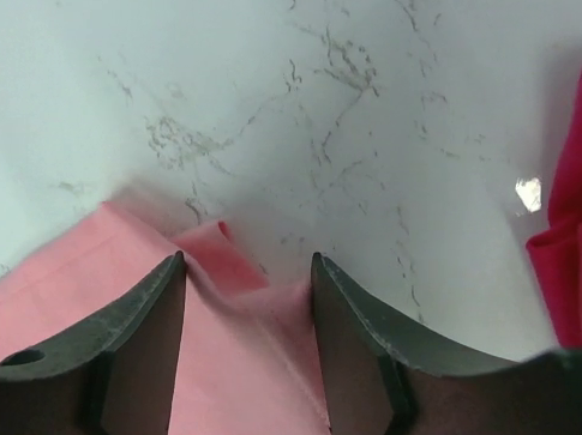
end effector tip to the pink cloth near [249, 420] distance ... 6 centimetres
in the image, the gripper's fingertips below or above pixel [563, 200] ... below
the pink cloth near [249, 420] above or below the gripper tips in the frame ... below
